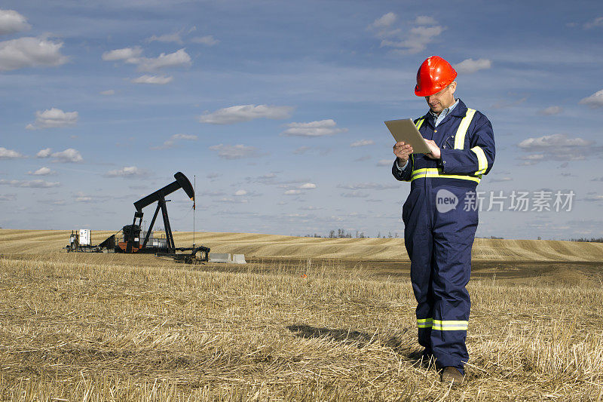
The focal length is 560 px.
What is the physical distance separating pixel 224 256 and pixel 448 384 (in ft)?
90.5

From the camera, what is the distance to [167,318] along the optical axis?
292 inches

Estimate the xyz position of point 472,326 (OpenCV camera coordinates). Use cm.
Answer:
(229, 168, 746)

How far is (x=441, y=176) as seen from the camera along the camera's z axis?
4164 millimetres

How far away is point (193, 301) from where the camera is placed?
30.3 feet

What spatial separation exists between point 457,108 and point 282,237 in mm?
53118

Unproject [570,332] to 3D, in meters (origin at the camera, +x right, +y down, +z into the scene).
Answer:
(2.97, 1.46, 6.14)

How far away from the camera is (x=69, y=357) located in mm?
4418

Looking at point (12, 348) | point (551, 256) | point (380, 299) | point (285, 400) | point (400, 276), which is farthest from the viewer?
point (551, 256)

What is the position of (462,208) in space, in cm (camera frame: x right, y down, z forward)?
(118, 6, 407)

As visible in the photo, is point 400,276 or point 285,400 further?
point 400,276

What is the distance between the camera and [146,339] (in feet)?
16.5

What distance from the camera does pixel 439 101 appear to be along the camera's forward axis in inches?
172

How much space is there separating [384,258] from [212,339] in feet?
107

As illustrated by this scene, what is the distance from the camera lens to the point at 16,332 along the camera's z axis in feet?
18.8

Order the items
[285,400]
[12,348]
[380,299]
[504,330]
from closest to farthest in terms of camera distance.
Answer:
[285,400], [12,348], [504,330], [380,299]

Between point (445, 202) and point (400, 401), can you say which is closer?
point (400, 401)

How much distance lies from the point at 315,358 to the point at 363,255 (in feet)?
116

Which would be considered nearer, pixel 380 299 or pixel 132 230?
pixel 380 299

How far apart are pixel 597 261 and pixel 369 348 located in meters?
35.8

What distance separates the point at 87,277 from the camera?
12.2 metres

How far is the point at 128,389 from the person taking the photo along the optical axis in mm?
3338

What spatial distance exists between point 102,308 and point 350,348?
16.9ft
